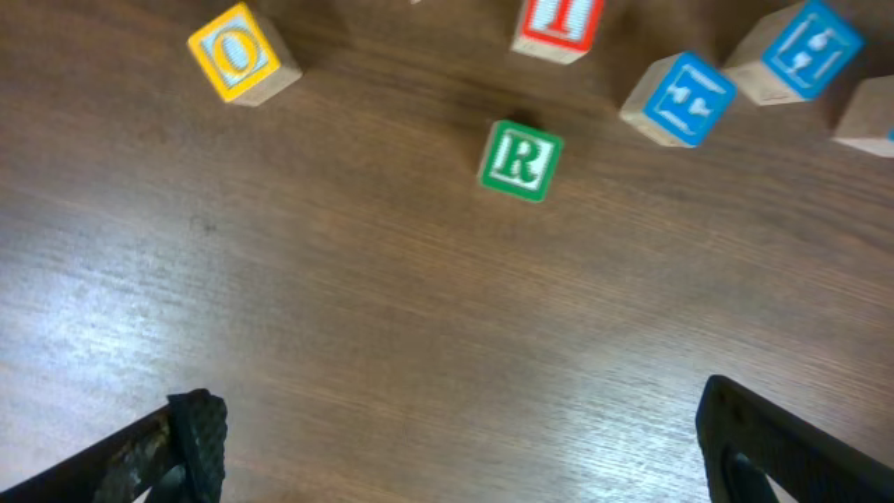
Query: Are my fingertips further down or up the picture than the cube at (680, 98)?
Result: In the picture, the fingertips appear further down.
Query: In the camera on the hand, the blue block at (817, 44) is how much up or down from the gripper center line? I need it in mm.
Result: Move 68mm up.
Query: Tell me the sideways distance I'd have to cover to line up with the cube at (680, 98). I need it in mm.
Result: Around 101mm to the right.
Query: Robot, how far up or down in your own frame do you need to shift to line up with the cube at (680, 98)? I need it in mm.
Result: Target offset 46mm up.
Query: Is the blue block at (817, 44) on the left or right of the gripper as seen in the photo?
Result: Right, judging by the image.
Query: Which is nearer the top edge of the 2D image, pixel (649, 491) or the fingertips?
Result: The fingertips are nearer the top of the 2D image than pixel (649, 491).
